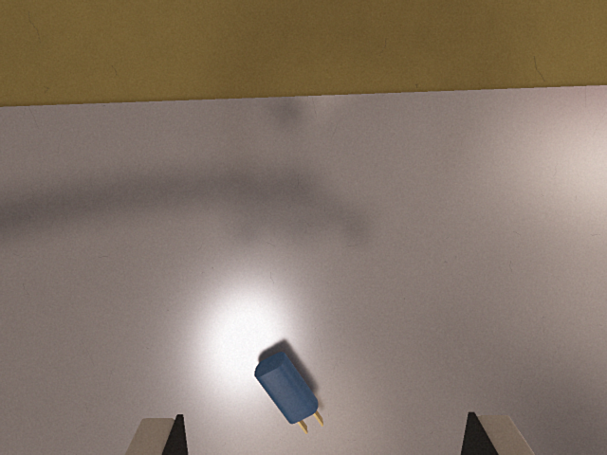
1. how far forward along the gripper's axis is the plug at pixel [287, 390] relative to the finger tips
Approximately 9.7 centimetres.
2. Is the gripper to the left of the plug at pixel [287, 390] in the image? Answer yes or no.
no
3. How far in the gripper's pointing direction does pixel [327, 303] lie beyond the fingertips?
11.4 centimetres from the fingertips.
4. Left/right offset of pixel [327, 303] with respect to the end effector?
It comes to 1.0 centimetres to the right.
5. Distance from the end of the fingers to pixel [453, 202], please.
roughly 15.5 centimetres
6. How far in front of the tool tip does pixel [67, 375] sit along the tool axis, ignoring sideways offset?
Estimated 11.0 centimetres.
